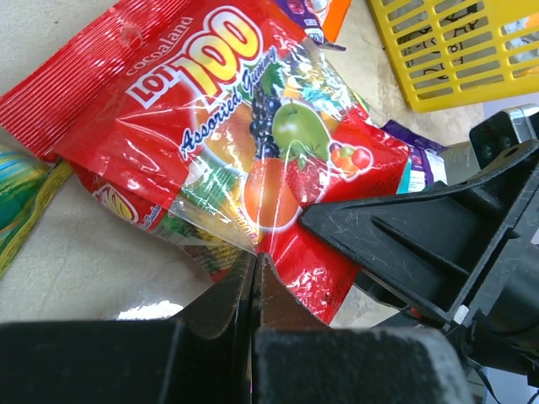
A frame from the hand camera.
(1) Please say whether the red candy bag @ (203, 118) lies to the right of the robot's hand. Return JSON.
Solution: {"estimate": false}
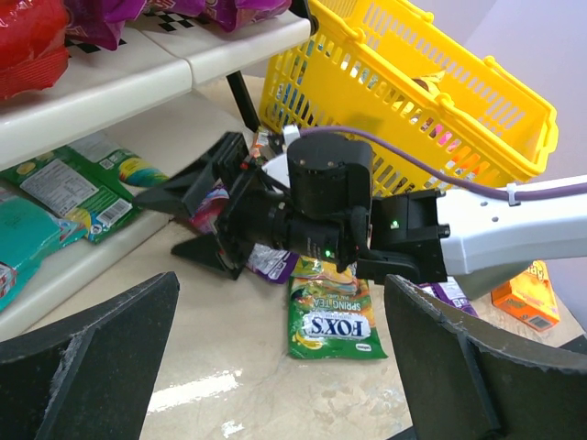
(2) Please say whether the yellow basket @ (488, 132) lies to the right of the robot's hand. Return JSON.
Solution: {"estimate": true}
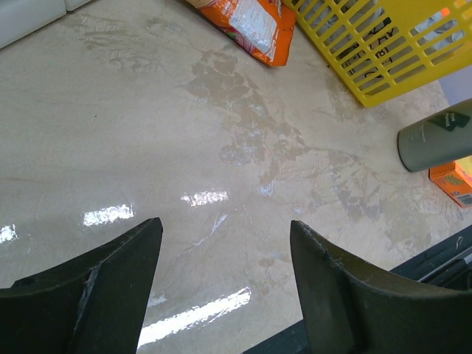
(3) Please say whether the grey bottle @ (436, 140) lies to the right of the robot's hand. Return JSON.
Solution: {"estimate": true}
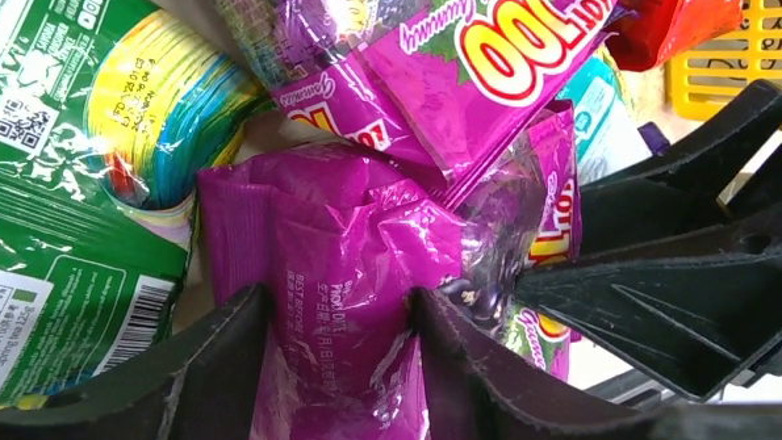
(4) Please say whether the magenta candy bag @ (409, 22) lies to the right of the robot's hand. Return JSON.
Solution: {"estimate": true}
